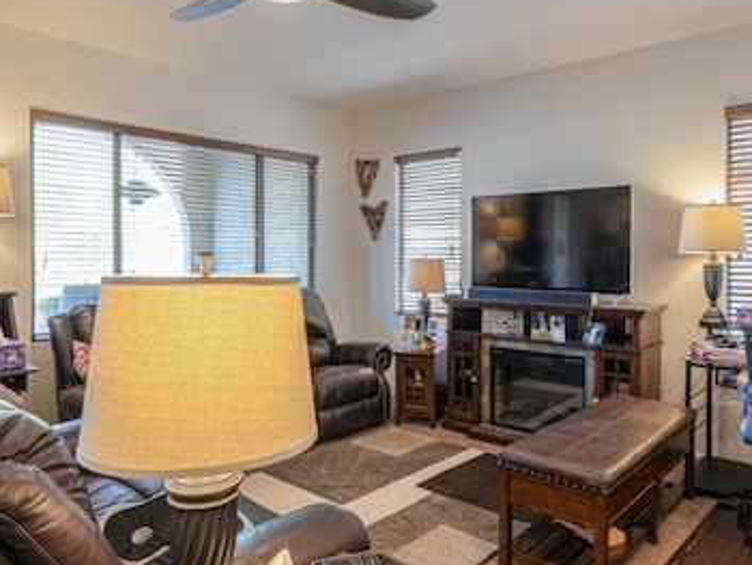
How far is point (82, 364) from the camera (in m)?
3.580
